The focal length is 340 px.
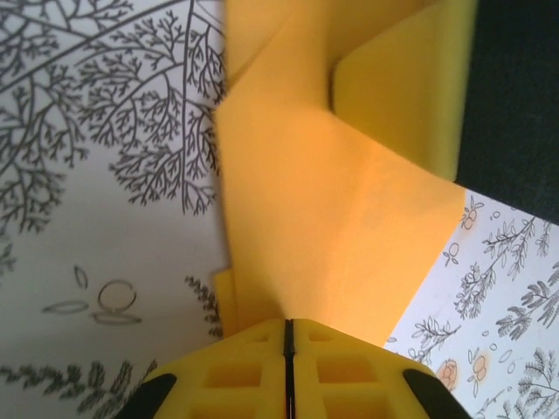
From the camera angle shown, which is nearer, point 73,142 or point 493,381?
point 73,142

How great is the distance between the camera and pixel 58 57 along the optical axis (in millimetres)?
64

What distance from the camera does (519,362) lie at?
0.176 metres

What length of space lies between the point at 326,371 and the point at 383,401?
16 mm

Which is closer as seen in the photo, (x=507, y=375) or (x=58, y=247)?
(x=58, y=247)

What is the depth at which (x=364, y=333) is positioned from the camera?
0.115m

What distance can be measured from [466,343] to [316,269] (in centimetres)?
9.5

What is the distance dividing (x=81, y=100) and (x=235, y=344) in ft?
0.195

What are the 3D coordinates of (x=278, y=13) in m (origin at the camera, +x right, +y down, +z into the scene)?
(-0.001, -0.047, 0.081)

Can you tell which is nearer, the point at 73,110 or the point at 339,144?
the point at 73,110

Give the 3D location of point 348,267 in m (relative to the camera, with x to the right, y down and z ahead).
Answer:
(0.021, 0.018, 0.107)

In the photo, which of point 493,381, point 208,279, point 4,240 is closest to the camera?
point 4,240

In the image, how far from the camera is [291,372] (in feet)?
0.220

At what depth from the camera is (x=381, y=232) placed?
112mm

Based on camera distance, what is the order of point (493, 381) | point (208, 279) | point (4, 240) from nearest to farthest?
point (4, 240), point (208, 279), point (493, 381)

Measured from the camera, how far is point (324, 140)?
0.095 m

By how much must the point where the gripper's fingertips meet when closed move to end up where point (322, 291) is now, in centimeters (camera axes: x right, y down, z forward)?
(1.0, -1.0, 1.0)

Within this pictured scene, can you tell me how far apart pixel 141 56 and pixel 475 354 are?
174 mm

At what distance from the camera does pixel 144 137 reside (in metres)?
0.073

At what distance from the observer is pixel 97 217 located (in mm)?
71

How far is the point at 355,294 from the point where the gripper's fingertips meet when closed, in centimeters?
2.9

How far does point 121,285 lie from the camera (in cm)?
7.5

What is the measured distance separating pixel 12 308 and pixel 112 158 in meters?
0.035

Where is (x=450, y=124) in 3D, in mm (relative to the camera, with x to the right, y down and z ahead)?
(32, -16, 65)

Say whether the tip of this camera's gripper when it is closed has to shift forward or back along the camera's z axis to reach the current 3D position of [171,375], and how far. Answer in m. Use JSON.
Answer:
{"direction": "back", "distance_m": 0.031}

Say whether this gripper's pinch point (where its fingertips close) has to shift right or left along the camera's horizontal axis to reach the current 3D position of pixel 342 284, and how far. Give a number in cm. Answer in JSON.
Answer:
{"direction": "right", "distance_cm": 1.7}

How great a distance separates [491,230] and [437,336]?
51 mm
